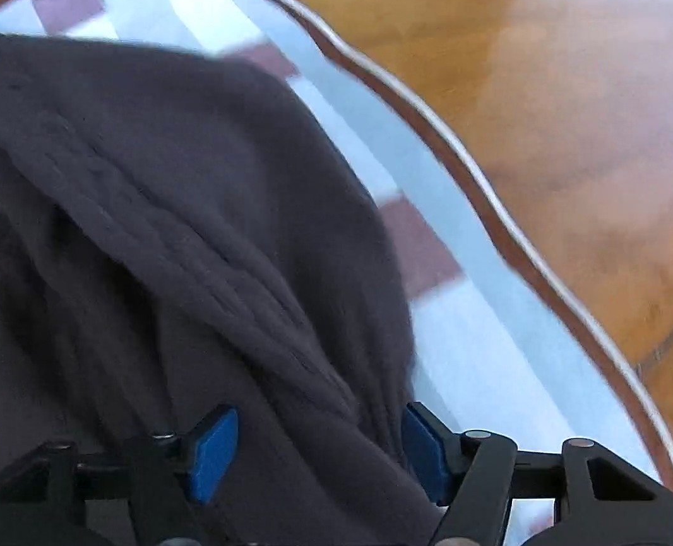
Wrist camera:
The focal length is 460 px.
camera depth of the spot at pixel (41, 456) (cm) = 7.6
farther one between the spot at pixel (444, 215) and the spot at pixel (483, 369) = spot at pixel (444, 215)
deeper of the spot at pixel (621, 315) and the spot at pixel (41, 313) = spot at pixel (621, 315)
farther from viewpoint the spot at pixel (546, 157) vs the spot at pixel (425, 307) = spot at pixel (546, 157)
